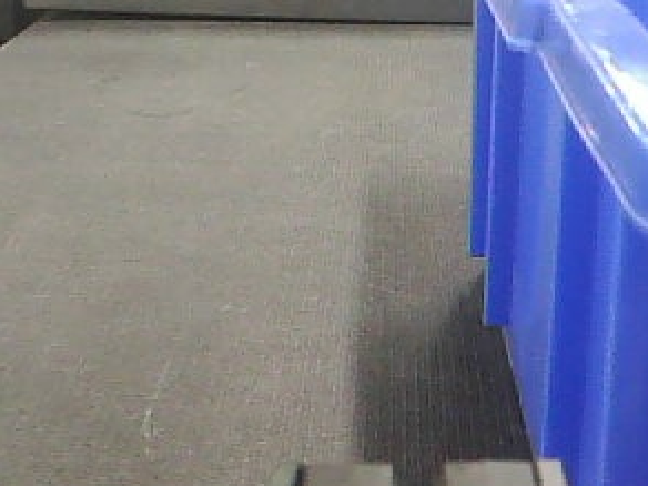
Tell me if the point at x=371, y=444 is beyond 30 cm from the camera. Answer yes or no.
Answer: Yes
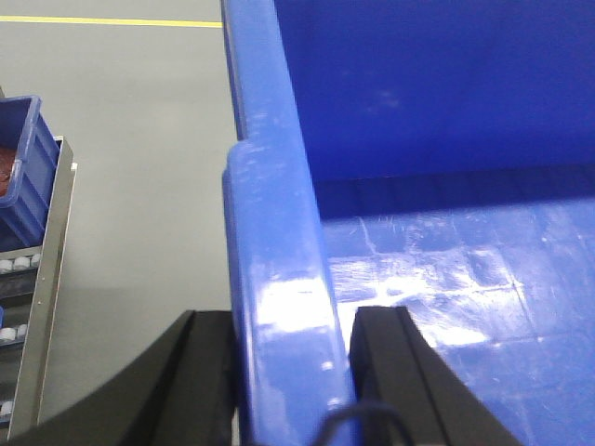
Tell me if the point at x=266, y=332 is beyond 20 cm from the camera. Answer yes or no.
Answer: No
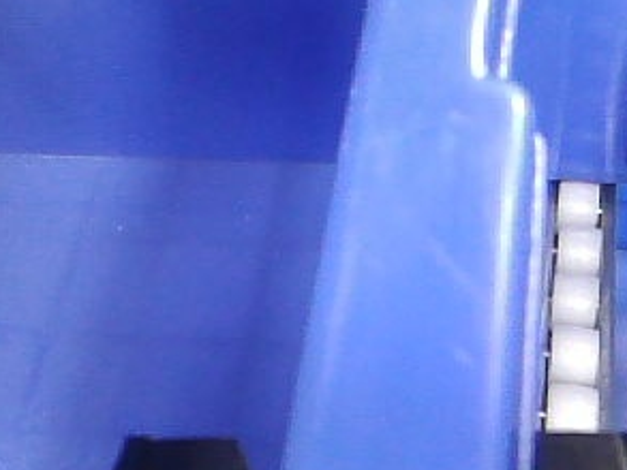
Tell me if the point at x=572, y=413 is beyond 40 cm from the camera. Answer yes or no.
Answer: Yes
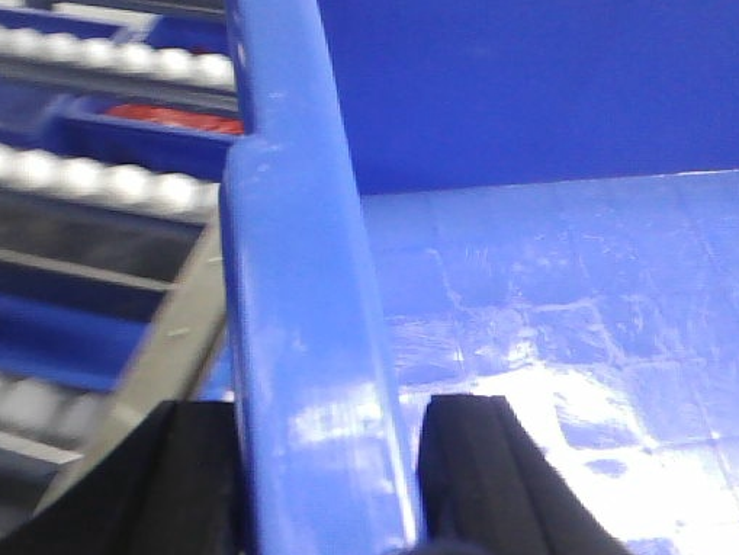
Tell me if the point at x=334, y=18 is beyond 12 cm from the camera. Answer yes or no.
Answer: Yes
